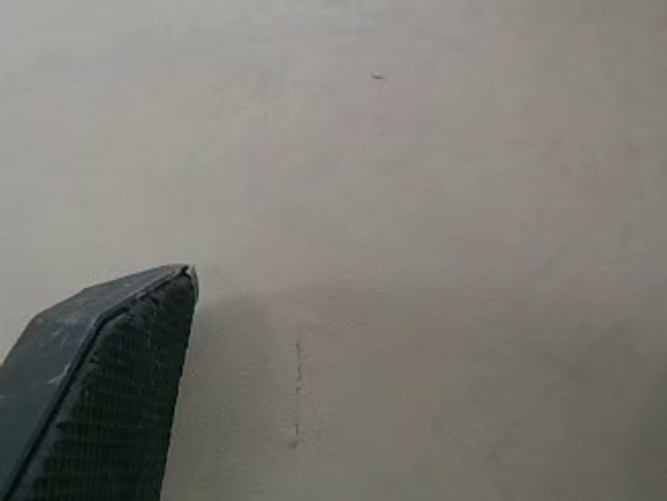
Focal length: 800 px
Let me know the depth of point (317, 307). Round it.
approximately 11 cm
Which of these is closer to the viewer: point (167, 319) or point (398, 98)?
point (167, 319)
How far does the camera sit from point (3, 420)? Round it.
approximately 7 cm
